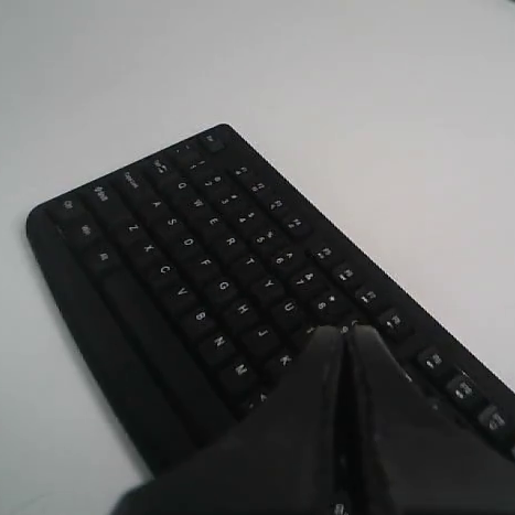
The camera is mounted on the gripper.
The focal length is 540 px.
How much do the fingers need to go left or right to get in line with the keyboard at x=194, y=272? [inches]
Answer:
left by 3.0 inches
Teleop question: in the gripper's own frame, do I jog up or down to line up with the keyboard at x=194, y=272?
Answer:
down
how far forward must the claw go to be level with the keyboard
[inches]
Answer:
6.5 inches
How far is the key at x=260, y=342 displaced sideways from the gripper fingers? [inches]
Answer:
left by 1.5 inches
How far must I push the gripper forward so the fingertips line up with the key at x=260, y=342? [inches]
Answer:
5.1 inches
